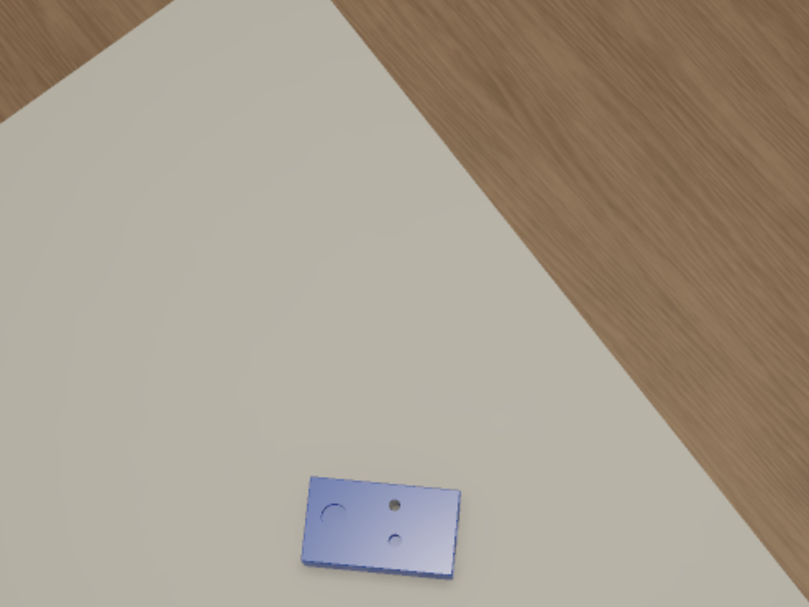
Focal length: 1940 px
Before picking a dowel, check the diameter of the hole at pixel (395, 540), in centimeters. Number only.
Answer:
0.7
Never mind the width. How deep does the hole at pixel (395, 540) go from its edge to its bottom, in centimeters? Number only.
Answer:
0.8
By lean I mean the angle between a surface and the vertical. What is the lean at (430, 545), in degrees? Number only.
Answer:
90
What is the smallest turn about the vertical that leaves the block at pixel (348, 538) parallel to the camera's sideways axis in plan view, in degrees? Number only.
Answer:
6
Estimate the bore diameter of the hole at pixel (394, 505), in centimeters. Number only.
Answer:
0.6
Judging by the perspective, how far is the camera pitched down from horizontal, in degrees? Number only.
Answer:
76
